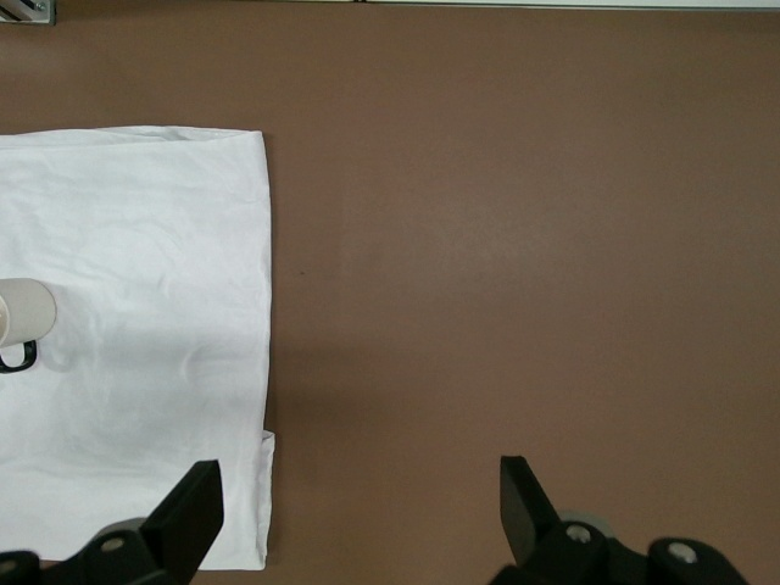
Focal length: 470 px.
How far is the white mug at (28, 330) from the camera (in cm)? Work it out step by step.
Actual size ≈ 11.8 cm
Endpoints: (28, 279), (28, 367)
Size in pixels = 367 - 279 = 88 px
Depth = focal length · actual size / size in pixels = 470 · 11.8 / 88 = 63.0 cm
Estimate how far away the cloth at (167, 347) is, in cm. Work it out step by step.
Actual size ≈ 31.9 cm
Endpoints: (39, 347), (268, 347)
Size in pixels = 268 - 39 = 229 px
Depth = focal length · actual size / size in pixels = 470 · 31.9 / 229 = 65.5 cm
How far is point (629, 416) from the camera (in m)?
0.634
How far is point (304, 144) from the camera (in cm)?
63.8
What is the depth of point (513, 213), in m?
0.633
